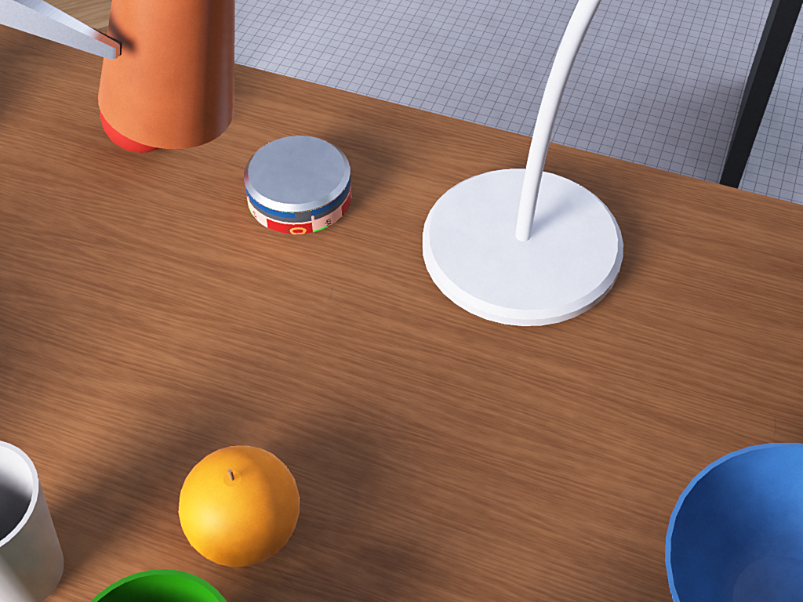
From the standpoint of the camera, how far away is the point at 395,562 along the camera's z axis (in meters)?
0.664

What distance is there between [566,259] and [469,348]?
10.4cm

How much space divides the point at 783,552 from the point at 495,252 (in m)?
0.293

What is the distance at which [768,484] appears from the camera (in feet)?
2.170

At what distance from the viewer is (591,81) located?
2.097 meters

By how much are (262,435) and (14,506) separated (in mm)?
165

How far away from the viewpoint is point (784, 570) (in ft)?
2.146

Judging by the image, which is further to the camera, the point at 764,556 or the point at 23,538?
the point at 764,556

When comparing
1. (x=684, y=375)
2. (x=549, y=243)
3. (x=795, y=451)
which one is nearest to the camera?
(x=795, y=451)

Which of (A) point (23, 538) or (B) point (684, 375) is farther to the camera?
(B) point (684, 375)

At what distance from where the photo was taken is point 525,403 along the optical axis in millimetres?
736

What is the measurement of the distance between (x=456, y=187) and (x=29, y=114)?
1.279 ft

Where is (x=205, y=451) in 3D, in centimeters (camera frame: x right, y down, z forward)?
(-13.4, 10.3, 71.4)

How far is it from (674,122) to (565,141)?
0.221 metres

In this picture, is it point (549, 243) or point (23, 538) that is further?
point (549, 243)

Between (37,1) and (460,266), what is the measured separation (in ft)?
1.251

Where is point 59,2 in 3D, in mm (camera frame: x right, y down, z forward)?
(-586, -512, 1794)

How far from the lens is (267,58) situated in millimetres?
2149

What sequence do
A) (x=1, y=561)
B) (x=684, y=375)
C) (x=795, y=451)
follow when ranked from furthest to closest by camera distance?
(x=684, y=375) > (x=795, y=451) > (x=1, y=561)

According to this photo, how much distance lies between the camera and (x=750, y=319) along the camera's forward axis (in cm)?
78.0

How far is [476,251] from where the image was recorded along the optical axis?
0.799 m

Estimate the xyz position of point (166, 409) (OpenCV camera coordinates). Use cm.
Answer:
(-16.5, 7.6, 73.5)

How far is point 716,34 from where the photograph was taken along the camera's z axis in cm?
218.4
